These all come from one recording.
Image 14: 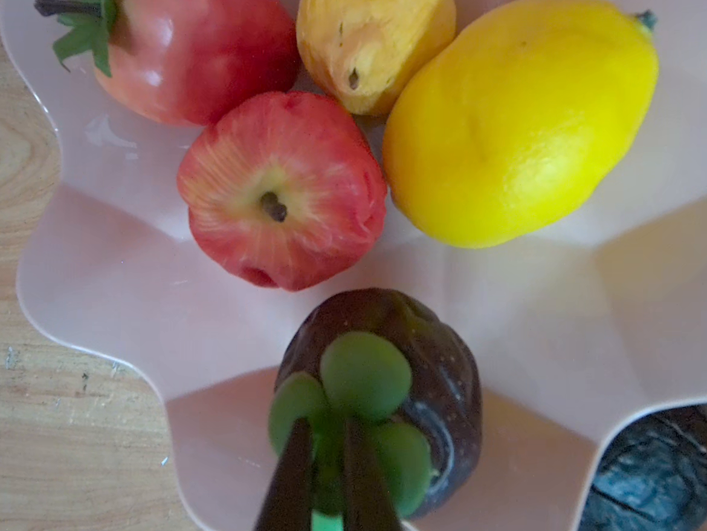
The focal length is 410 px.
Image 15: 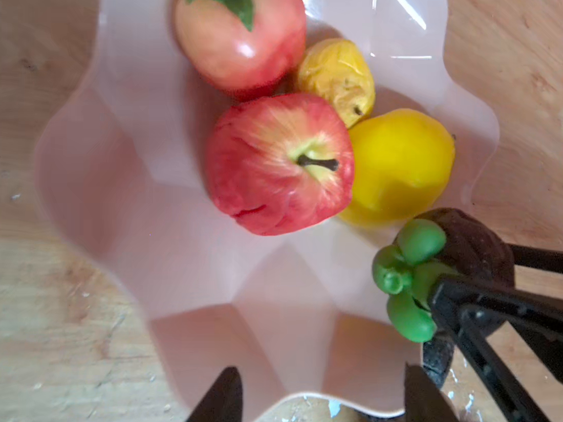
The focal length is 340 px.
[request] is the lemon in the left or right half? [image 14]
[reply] Right
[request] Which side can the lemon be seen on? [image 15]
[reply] Right
